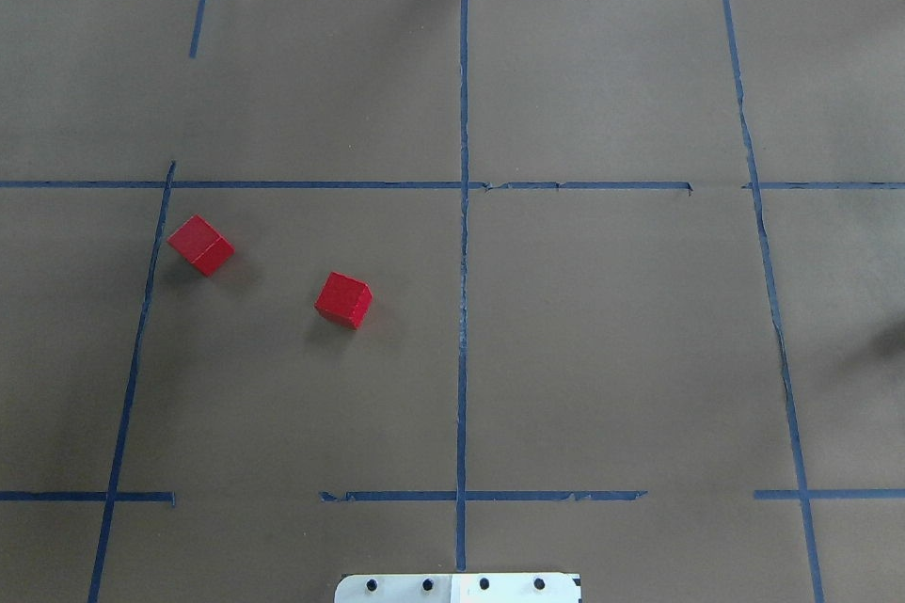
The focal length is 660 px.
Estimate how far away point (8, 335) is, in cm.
81.9
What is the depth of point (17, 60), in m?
0.97
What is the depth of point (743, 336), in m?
0.82
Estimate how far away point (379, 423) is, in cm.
78.6
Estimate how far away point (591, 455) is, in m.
0.77
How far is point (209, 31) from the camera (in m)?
0.98
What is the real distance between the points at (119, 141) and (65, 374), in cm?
33.0
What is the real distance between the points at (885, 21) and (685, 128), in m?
0.38
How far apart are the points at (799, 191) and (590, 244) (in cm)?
29.9
